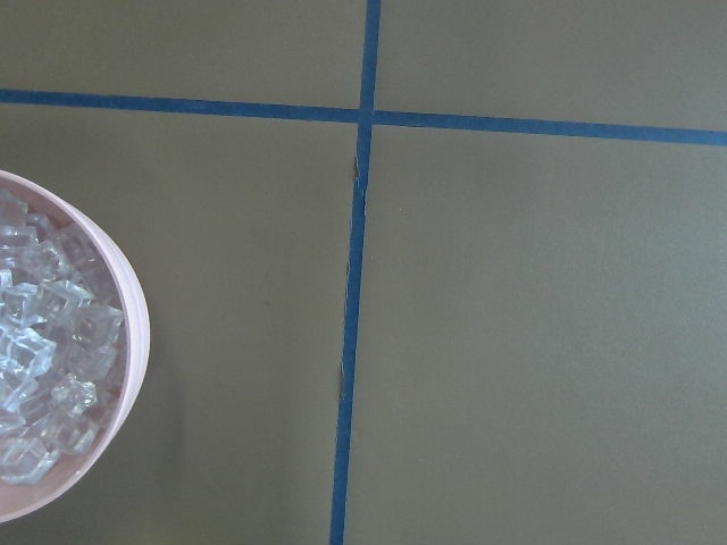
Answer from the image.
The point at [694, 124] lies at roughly 14.9 inches from the camera.
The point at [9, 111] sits 15.2 inches from the camera.
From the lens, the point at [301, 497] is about 15.2 inches away.
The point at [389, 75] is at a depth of 15.0 inches.
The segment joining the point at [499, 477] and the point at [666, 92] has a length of 12.0 inches.
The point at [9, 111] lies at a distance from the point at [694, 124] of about 19.7 inches.
